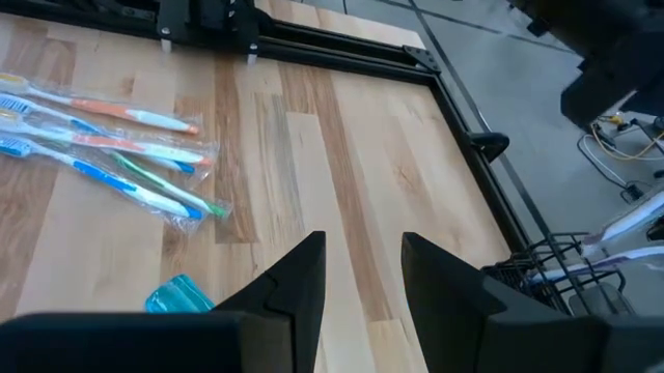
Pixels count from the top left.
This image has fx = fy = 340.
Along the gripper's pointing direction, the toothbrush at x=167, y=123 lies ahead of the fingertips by 26 cm.
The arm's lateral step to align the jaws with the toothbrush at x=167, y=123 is 19 cm to the left.
